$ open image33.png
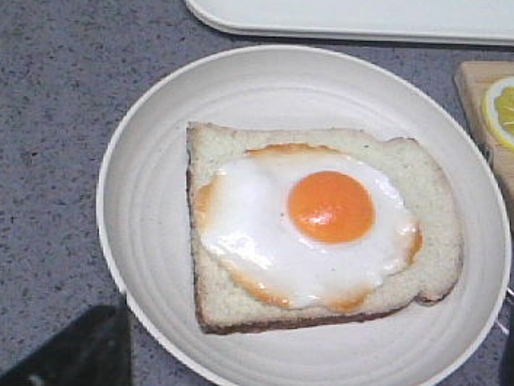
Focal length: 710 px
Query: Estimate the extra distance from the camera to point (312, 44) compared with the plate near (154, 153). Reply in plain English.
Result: 71 mm farther.
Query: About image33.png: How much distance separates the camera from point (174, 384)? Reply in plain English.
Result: About 308 mm.
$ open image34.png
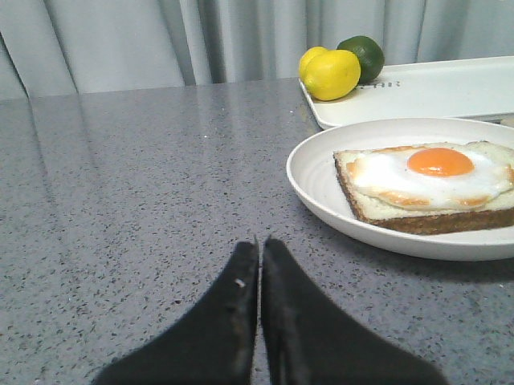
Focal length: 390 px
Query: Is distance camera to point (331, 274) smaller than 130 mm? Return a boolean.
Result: False
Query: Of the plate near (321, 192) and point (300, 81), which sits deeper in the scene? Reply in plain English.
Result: Point (300, 81), I'd say.
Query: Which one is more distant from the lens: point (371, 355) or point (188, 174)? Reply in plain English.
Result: point (188, 174)
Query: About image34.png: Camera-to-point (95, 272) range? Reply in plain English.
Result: The camera is 242 mm from point (95, 272).
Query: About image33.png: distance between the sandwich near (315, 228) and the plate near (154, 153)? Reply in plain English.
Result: My estimate is 90 mm.
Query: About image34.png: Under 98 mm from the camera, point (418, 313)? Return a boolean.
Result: False
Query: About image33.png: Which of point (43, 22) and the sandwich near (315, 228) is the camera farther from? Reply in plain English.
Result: Point (43, 22) lies farther out.
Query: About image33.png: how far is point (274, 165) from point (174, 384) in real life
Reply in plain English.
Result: Roughly 110 mm in a straight line.
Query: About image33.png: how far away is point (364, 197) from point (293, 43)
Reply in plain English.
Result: 132 mm
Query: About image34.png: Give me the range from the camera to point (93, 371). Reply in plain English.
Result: The depth is 178 mm.
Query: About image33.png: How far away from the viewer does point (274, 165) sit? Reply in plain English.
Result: It's roughly 345 mm from the lens.
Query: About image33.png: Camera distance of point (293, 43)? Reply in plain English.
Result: It's roughly 428 mm from the lens.
